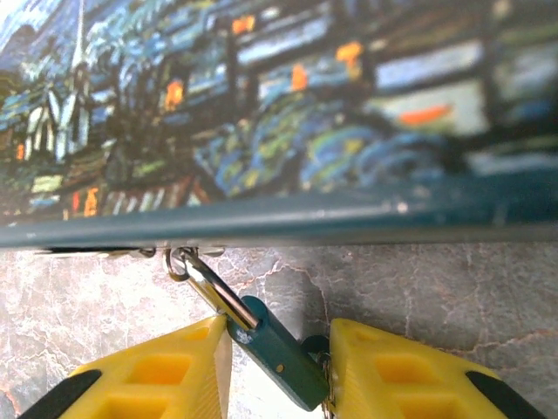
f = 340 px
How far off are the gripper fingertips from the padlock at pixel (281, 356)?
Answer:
about 0.9 centimetres
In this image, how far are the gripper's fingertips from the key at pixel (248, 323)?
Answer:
about 1.5 centimetres
